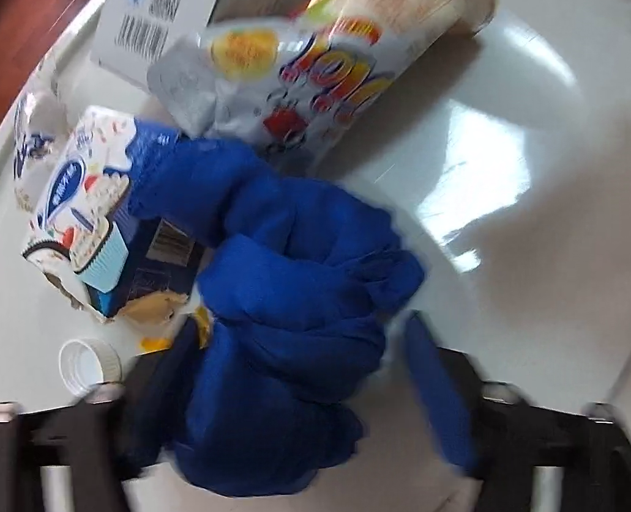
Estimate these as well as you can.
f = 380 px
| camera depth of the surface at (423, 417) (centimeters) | 13.1 |
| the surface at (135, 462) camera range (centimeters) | 6.1 |
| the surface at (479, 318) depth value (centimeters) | 13.2 |
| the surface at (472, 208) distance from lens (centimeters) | 13.8 |
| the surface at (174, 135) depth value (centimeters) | 10.5 |
